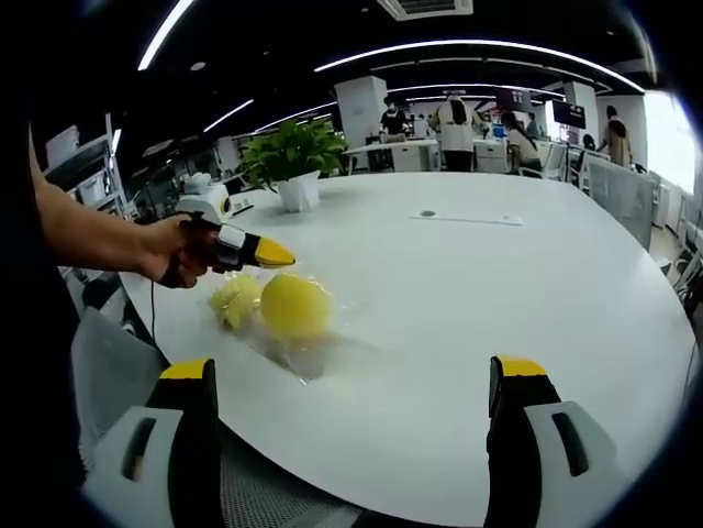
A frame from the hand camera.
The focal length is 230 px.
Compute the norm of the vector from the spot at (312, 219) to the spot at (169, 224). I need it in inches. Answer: approx. 19.5 inches
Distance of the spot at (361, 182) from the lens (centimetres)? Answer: approx. 103.6 centimetres
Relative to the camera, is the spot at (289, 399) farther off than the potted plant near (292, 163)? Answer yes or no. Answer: no
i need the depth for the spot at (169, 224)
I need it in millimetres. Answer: approx. 218 millimetres
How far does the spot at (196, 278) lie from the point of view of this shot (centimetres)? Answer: approx. 26.7 centimetres
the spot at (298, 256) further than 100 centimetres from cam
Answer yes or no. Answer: no
